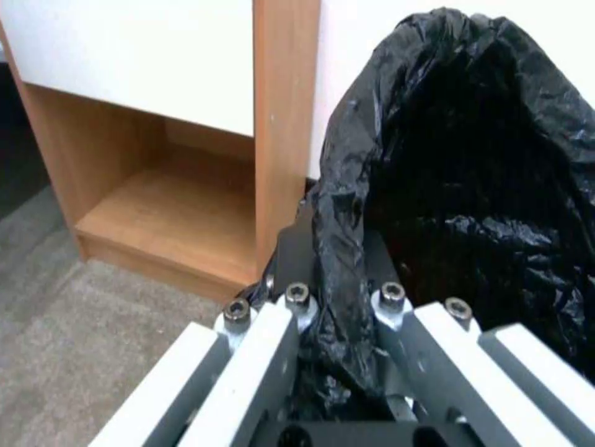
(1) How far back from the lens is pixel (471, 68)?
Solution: 0.144 m
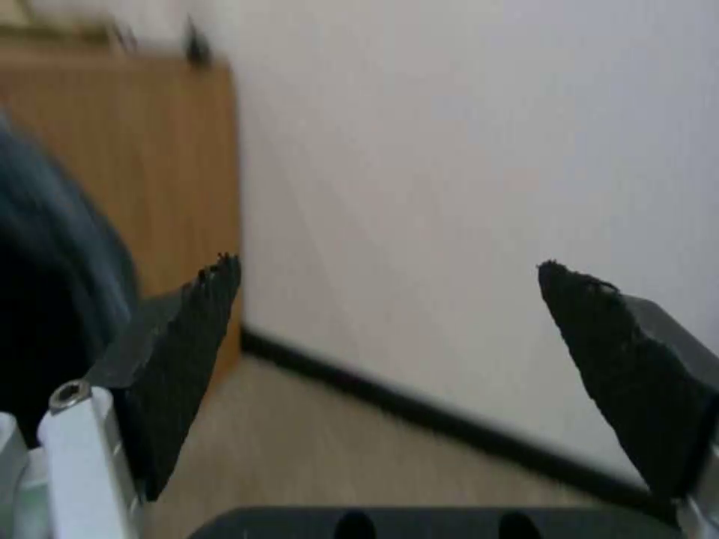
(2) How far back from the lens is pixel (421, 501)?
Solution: 0.571 m
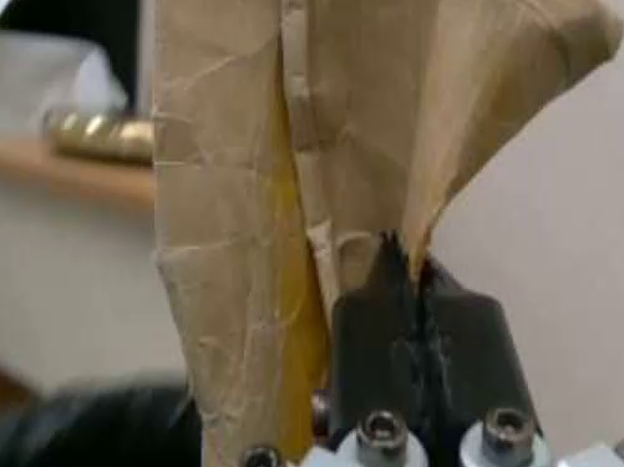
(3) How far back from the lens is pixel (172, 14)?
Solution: 0.138 m
